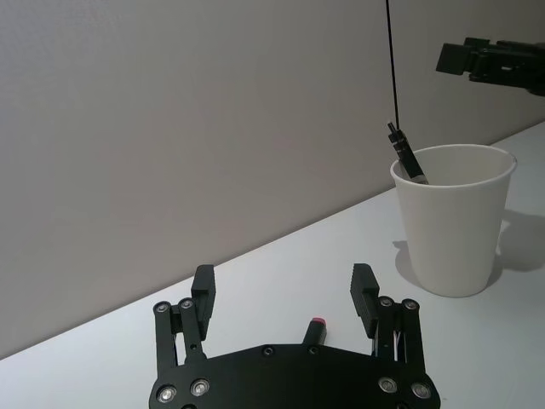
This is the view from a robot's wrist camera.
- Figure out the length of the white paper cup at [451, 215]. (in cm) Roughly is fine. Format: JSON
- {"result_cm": 13}
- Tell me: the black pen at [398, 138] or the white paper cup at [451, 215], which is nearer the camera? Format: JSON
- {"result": "white paper cup"}
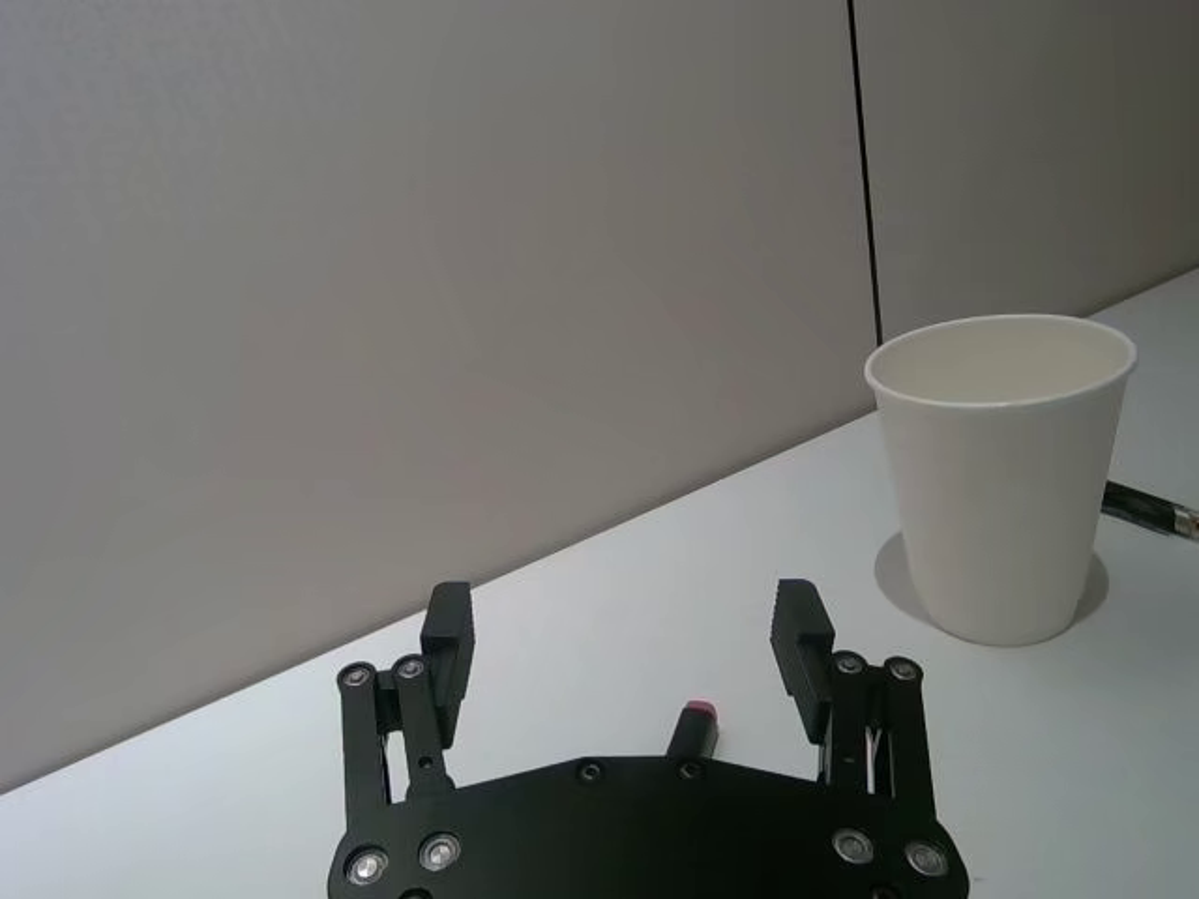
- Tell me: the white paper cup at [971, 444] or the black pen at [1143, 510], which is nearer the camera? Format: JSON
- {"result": "white paper cup"}
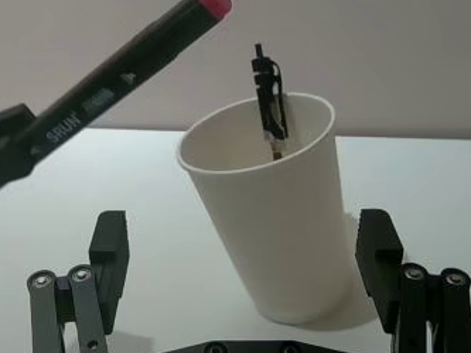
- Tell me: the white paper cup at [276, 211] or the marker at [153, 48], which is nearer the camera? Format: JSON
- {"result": "marker"}
